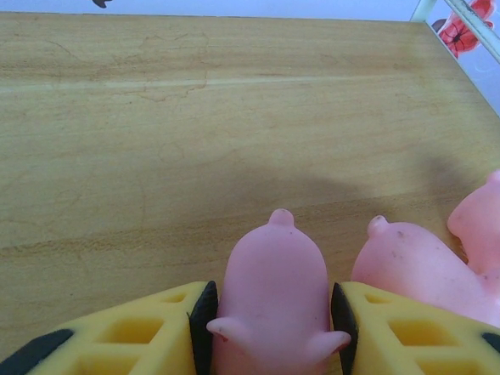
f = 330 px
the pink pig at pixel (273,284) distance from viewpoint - 8.2 centimetres
